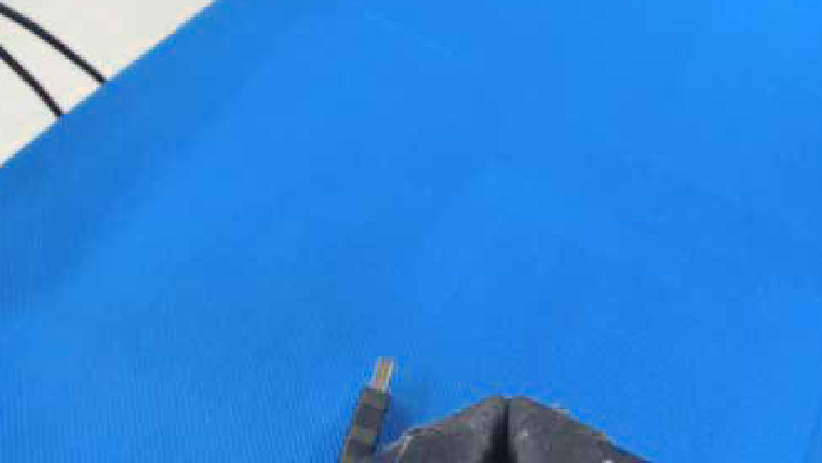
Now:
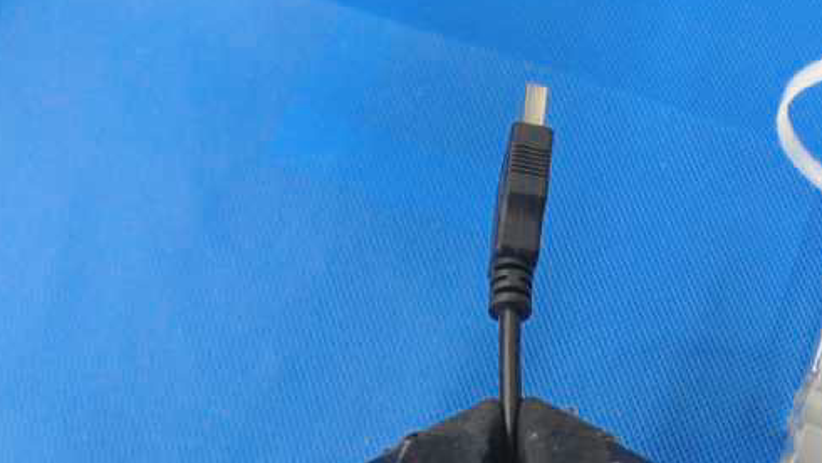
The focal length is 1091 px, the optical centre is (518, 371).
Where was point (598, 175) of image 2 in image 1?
out of view
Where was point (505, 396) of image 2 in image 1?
moved
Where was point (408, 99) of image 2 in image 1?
out of view
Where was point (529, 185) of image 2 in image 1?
moved
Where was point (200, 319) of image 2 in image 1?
out of view
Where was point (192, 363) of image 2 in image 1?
out of view
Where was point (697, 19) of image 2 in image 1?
out of view
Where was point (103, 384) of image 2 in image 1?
out of view
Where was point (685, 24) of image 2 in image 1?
out of view
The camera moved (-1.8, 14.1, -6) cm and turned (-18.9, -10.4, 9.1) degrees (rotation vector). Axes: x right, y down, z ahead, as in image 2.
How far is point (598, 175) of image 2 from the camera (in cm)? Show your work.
In image 1: out of view, so can't triangulate
Depth: about 26.6 cm
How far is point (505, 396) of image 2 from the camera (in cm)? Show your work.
In image 1: it moved, so can't triangulate
Depth: about 14.3 cm
